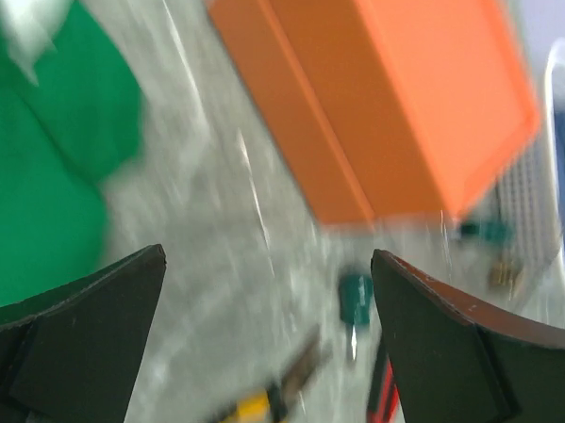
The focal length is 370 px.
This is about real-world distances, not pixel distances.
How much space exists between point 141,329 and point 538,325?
0.114 metres

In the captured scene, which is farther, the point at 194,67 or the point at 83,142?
the point at 194,67

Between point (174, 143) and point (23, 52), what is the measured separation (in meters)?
0.113

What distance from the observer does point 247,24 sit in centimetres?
28.8

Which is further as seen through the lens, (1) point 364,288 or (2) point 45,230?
(1) point 364,288

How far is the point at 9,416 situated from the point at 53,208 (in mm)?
174

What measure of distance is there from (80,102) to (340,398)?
13.43 inches

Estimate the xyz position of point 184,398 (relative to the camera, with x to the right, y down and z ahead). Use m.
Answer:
(-0.076, 0.145, 0.282)

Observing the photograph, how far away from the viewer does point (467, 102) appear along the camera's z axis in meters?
0.268

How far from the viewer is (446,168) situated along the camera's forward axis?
0.795ft

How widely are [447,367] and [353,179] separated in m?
0.219

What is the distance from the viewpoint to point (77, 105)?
245mm

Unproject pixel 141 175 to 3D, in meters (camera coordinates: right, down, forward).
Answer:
(-0.109, -0.028, 0.283)

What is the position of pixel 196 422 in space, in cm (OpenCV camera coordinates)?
(-6.7, 16.5, 28.5)

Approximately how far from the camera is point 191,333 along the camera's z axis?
291 millimetres

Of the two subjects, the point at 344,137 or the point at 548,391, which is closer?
the point at 548,391

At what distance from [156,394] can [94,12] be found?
0.291m

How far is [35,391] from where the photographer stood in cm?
7.2

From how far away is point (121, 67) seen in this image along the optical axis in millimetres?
266

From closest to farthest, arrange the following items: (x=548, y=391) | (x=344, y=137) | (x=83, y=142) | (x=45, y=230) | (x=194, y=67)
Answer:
(x=548, y=391)
(x=45, y=230)
(x=83, y=142)
(x=344, y=137)
(x=194, y=67)

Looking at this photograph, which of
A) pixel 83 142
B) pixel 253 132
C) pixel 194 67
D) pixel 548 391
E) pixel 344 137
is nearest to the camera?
pixel 548 391

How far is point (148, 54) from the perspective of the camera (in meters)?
0.295

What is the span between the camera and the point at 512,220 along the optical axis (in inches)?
20.04
